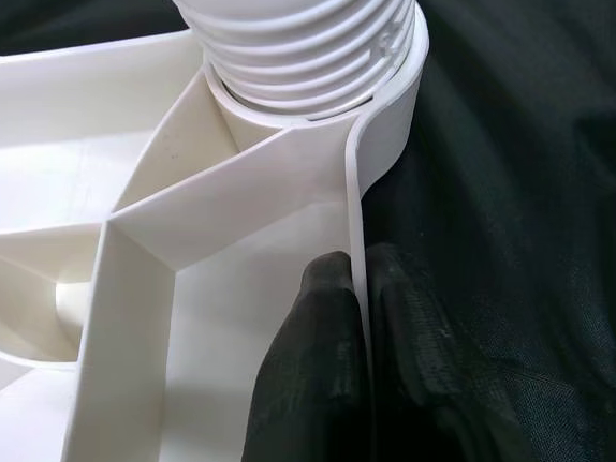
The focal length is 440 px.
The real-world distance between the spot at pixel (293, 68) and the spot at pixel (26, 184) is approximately 15 cm.
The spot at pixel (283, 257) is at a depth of 14 cm.
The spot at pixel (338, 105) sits 10 cm from the camera.
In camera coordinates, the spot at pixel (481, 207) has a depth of 12 cm.
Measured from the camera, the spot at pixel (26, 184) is 19 cm away.
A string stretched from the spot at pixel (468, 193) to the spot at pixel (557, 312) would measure 4 cm.
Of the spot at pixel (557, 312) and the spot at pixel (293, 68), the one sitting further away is the spot at pixel (557, 312).
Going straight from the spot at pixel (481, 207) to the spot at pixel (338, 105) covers 5 cm.
